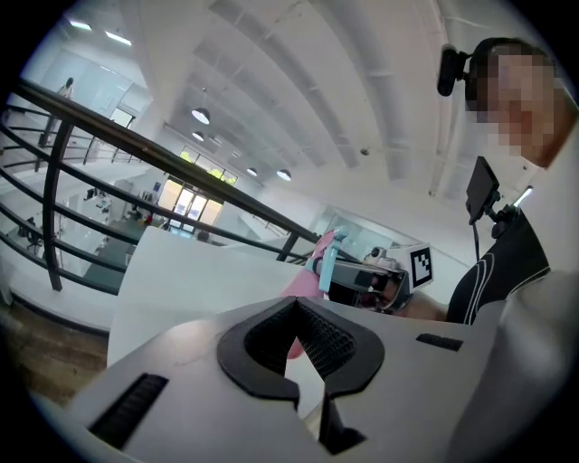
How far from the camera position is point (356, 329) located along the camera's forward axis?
2.46 inches

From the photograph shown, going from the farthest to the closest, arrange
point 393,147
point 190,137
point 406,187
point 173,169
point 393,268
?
point 190,137 > point 406,187 > point 393,147 > point 173,169 > point 393,268

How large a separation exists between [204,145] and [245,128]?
2.362 meters

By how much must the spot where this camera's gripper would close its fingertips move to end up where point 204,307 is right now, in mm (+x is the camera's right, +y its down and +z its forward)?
(-209, 121, 146)

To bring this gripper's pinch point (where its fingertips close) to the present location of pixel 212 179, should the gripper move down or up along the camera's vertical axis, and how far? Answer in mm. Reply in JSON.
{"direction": "up", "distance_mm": 306}

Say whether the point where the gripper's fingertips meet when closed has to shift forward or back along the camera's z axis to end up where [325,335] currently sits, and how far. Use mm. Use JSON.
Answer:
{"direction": "back", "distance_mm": 36}

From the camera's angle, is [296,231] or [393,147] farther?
[393,147]

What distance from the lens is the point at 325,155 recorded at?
190.37 inches

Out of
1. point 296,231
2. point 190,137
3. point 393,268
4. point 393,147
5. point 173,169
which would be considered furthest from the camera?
point 190,137

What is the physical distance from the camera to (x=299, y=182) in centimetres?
604.2

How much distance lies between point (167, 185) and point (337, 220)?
8492mm

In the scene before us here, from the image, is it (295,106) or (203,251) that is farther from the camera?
(295,106)

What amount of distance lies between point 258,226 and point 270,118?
14.450 feet

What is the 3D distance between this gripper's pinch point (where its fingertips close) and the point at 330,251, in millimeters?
88

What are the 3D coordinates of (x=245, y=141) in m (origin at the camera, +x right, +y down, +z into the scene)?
(-2.165, -4.184, 5.494)

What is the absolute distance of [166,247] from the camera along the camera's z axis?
0.346 m

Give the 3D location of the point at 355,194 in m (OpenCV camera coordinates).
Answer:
(2.175, -1.259, 4.354)

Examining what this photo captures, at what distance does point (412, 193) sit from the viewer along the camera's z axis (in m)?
3.202

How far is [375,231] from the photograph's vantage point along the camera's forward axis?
518.5 centimetres

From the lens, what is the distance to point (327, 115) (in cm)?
295.3

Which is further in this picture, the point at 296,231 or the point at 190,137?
the point at 190,137

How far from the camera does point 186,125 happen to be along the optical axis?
4.204 m

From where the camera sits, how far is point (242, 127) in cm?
458.4

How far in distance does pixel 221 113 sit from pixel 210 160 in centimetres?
267.0

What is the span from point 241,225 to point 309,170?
435.1cm

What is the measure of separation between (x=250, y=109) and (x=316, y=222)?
484.4 centimetres

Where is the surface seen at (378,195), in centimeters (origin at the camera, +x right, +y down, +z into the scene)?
(274.2, -114.2, 386.6)
